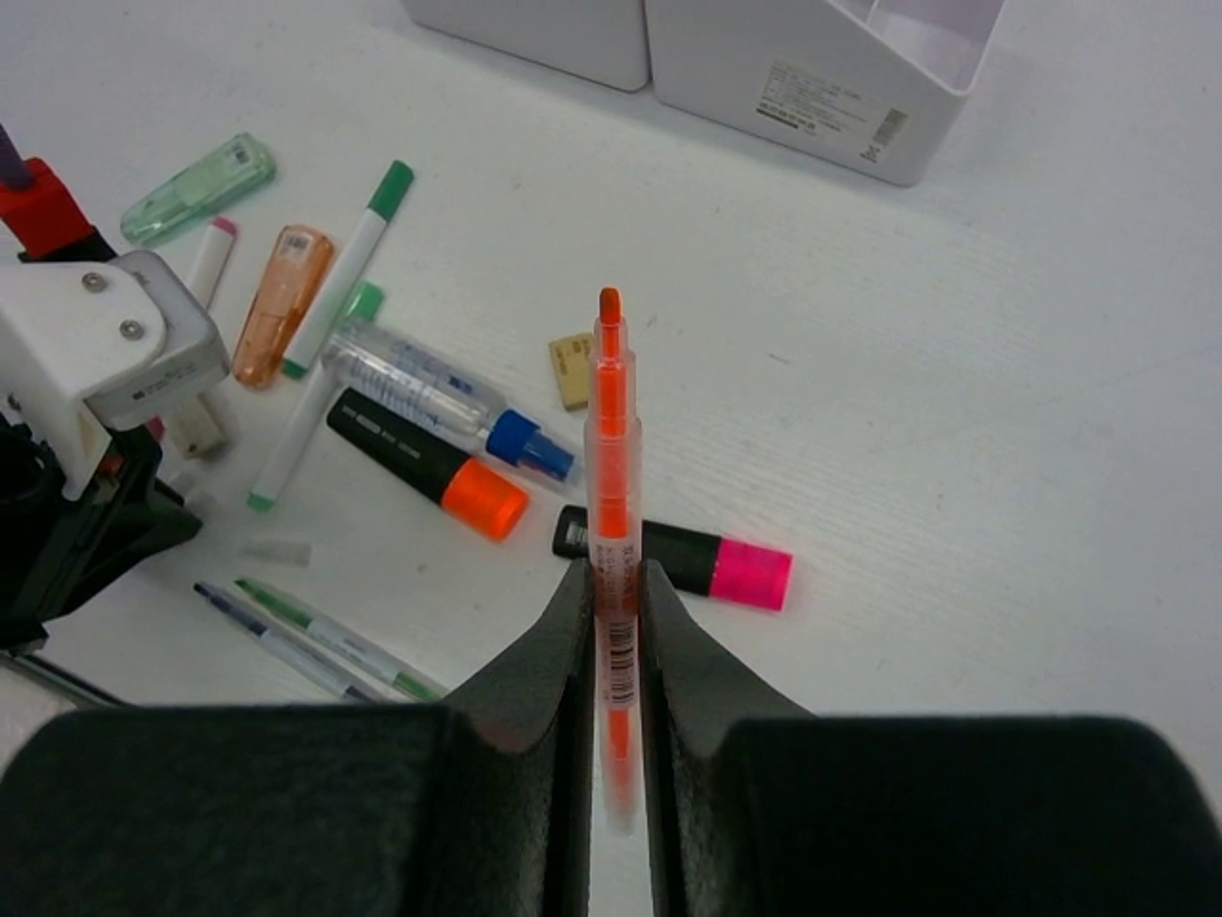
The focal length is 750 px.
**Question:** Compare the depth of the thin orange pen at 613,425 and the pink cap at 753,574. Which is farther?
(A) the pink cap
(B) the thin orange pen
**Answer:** A

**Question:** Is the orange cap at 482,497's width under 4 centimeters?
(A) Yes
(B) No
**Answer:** A

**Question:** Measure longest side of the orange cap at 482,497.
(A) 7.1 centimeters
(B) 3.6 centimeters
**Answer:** B

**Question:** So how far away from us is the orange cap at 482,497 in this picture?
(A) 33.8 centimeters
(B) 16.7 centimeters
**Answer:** A

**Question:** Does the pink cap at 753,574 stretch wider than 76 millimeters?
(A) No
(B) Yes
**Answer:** A

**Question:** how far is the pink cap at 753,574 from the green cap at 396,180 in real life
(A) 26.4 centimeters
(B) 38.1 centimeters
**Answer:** A

